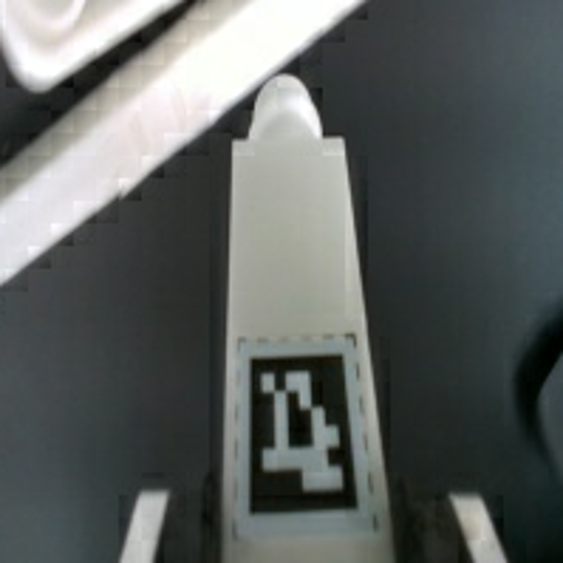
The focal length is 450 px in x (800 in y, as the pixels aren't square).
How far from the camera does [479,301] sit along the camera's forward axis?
0.301m

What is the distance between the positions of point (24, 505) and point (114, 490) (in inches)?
2.44

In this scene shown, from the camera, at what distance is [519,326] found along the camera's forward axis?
1.025 ft

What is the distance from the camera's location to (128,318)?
0.273 meters

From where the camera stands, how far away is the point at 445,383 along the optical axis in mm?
323

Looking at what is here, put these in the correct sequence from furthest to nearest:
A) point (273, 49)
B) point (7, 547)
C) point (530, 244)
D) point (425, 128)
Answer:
point (7, 547) > point (530, 244) > point (425, 128) > point (273, 49)

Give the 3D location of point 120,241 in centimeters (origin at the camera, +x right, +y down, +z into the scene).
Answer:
(-9.2, -1.3, 25.5)

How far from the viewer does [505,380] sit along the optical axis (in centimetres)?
32.9

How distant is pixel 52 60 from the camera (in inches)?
7.54

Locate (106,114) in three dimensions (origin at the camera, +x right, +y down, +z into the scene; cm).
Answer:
(-8.0, -4.3, 20.5)

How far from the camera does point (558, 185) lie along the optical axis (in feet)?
0.909

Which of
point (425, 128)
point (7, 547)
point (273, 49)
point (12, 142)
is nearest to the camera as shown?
point (273, 49)

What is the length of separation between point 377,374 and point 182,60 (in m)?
0.185

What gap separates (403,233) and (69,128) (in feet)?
0.617

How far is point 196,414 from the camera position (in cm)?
30.7

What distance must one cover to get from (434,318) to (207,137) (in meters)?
0.165

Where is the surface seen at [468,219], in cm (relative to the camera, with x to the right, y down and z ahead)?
(11.6, -2.2, 27.8)

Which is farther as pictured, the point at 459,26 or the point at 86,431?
the point at 86,431

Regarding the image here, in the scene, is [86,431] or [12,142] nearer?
[12,142]

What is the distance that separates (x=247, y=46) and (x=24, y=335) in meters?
0.173

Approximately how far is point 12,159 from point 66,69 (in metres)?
0.058

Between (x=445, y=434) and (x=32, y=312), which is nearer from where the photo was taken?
(x=32, y=312)

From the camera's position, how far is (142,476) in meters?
0.320
